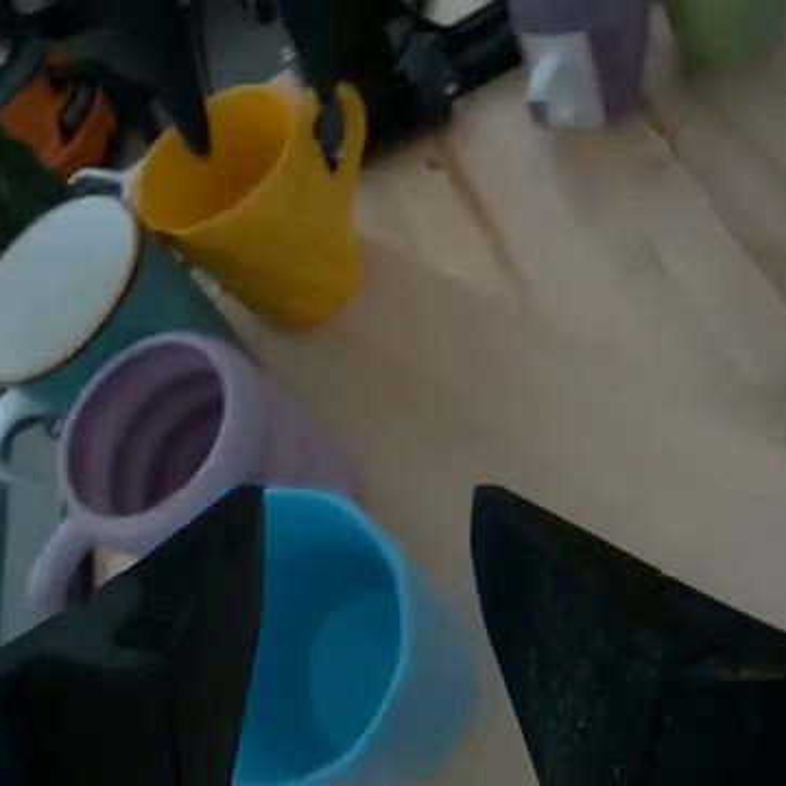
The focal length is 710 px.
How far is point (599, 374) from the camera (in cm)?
28.6
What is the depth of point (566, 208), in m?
0.515
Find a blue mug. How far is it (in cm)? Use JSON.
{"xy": [363, 686], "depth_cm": 26.6}
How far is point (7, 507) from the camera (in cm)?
191.4
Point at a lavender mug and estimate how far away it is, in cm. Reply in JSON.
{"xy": [581, 36], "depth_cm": 45.2}
